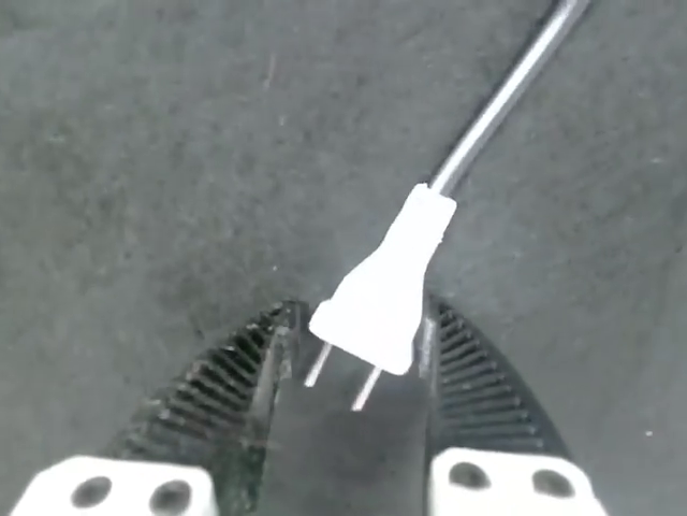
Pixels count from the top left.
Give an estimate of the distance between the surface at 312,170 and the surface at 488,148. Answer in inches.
1.5 inches.

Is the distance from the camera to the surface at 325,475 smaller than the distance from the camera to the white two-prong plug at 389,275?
No.

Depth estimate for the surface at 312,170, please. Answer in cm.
10.6 centimetres.

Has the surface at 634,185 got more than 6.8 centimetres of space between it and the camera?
Yes.

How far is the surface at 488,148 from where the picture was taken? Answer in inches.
4.1 inches.

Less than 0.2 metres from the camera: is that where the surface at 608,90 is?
Yes.

